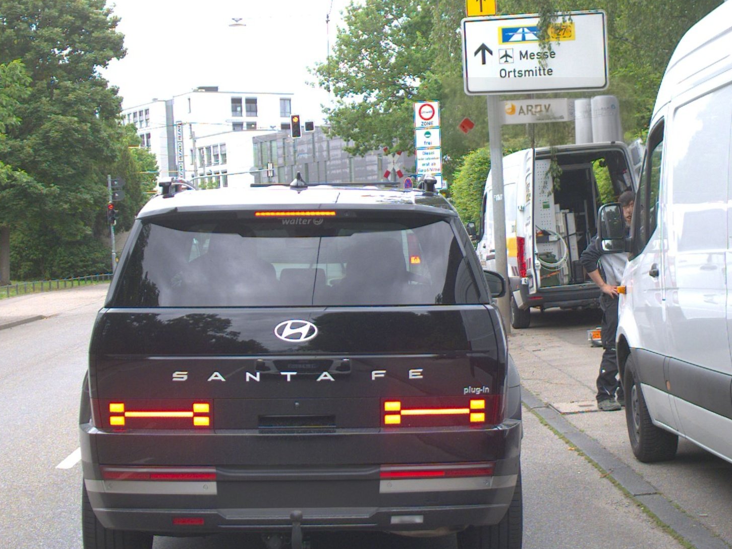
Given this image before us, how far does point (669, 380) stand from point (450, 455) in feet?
10.8

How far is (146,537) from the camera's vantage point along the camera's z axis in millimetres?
6705

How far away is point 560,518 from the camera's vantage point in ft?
30.3

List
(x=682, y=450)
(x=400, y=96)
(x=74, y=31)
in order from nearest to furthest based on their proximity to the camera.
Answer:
(x=682, y=450) → (x=74, y=31) → (x=400, y=96)

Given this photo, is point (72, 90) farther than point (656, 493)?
Yes

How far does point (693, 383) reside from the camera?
9.16 m

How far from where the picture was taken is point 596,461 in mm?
11455

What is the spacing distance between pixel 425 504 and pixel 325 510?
39cm

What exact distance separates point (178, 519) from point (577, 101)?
17944 millimetres

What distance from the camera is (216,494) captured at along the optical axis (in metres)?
6.68

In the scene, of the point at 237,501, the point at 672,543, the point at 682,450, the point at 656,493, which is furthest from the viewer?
the point at 682,450

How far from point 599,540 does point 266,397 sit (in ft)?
8.57

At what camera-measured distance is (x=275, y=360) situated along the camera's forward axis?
254 inches

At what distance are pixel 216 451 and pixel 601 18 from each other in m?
18.1

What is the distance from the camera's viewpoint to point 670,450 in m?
10.6

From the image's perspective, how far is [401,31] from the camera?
63.8 meters

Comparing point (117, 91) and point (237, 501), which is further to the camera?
point (117, 91)

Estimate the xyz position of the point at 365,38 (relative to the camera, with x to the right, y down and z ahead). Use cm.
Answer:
(-1, -865, 6358)

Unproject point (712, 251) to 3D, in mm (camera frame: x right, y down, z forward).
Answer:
(1704, -115, 8522)

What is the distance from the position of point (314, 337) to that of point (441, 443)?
2.11 ft

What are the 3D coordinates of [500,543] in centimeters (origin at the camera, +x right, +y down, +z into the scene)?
(57, 113, 733)

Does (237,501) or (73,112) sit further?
(73,112)

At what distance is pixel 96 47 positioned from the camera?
5997 centimetres
